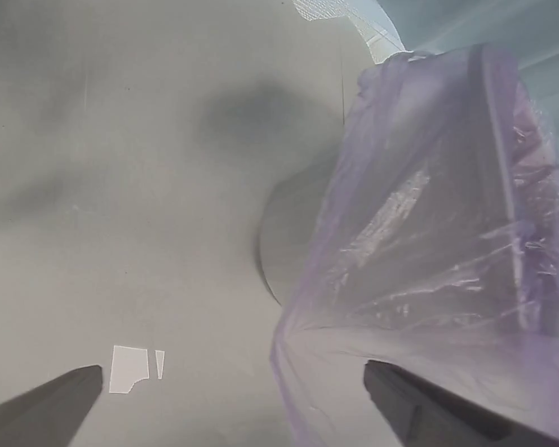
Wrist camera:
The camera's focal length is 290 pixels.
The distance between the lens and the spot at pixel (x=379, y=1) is 0.515 m.
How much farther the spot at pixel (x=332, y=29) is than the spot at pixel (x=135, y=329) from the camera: 0.236 m.
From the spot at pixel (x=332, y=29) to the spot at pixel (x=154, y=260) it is 0.487 m.
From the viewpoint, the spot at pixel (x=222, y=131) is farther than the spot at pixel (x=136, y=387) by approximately 0.092 m.
